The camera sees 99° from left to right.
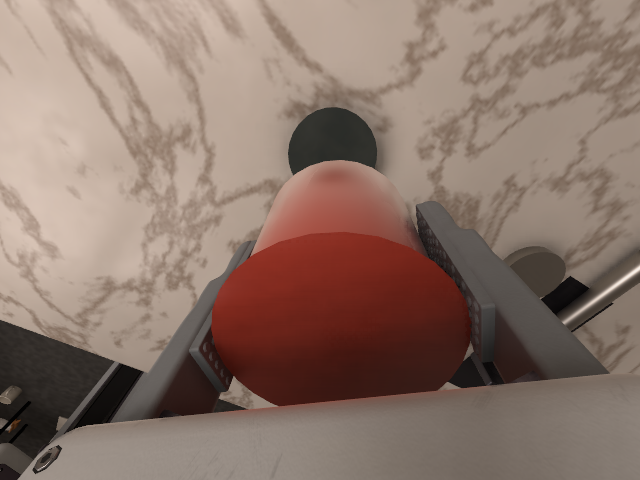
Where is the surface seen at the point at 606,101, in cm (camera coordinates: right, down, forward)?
(28.2, -13.6, 27.2)

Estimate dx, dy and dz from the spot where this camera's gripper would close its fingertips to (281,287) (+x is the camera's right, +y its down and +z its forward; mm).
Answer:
(-20, 15, -68)

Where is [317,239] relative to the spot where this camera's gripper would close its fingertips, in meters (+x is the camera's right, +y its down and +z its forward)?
(-0.010, 0.001, -0.076)

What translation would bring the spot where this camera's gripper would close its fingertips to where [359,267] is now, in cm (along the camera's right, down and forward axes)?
(0.1, 0.9, -7.3)

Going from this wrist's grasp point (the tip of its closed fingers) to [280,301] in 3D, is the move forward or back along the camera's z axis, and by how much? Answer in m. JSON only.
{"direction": "back", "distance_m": 0.066}

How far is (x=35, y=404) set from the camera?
2113 mm

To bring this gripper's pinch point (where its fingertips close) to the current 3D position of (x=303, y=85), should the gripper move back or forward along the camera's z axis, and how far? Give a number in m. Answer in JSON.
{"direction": "forward", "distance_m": 0.128}

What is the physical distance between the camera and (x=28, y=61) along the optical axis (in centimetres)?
27.2

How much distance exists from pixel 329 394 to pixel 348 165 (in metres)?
0.099

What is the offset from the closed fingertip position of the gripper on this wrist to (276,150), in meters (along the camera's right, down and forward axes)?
(-0.057, -0.097, 0.158)

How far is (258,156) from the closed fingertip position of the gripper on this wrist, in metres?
0.201

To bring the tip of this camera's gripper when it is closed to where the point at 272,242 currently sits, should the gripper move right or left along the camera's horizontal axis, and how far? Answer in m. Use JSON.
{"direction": "left", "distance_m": 0.024}

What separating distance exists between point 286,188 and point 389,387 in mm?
95

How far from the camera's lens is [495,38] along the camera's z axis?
252mm

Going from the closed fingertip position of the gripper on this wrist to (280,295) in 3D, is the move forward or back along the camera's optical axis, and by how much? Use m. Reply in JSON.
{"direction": "back", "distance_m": 0.067}

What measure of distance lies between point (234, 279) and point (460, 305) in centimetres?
6.3

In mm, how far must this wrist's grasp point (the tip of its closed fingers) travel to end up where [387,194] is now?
39

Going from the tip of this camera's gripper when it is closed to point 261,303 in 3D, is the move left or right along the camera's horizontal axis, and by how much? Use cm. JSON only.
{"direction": "left", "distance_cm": 2.6}

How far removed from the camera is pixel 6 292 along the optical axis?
0.412m

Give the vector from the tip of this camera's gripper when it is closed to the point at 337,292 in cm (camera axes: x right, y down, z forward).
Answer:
(-0.4, 1.6, -6.9)
